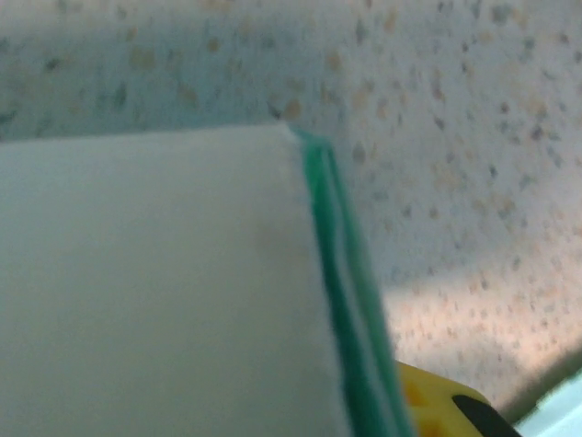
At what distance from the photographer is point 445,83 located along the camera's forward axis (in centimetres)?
7.0

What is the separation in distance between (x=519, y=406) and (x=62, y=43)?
210mm

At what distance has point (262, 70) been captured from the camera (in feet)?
0.212

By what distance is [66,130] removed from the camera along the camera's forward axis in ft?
0.217

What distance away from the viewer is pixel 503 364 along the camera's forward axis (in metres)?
0.138

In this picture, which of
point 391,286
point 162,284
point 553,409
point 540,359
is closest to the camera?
point 162,284

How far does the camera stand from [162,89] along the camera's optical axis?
0.211 feet

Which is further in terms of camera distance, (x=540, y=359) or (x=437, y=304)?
(x=540, y=359)

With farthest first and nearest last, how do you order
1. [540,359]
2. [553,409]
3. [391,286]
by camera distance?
[553,409] → [540,359] → [391,286]

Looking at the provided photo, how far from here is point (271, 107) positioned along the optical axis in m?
0.069

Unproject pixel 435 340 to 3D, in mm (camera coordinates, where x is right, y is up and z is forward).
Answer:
(50, -42, 122)

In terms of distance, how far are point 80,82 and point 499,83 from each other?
79 millimetres

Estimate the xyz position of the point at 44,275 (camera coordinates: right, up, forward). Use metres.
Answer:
(-0.041, -0.009, 0.059)

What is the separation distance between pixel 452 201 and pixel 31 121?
0.296 feet

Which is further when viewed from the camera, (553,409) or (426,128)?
(553,409)

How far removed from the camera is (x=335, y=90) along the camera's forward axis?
0.068 meters

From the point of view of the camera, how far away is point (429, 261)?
9.9 cm

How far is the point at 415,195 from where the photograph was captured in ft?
0.279

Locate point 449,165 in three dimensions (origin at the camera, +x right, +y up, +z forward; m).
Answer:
(0.036, 0.012, 0.081)

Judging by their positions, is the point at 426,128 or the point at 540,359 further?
the point at 540,359

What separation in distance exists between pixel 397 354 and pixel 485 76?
93 millimetres

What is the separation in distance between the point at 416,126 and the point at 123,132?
58 millimetres

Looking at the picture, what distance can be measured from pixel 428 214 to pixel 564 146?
34 mm
